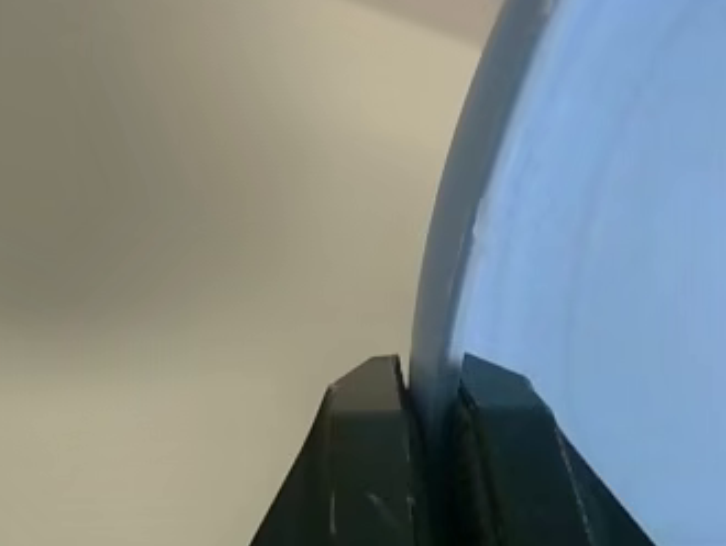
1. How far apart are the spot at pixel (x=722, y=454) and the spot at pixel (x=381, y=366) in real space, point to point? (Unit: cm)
8.5 centimetres
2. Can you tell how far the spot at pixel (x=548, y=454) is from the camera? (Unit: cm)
7.4 centimetres
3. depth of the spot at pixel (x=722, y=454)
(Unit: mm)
149 millimetres
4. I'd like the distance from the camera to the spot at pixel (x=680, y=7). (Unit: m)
0.113 metres
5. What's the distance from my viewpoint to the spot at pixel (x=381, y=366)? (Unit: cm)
9.1 centimetres
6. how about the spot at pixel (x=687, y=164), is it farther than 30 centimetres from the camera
no
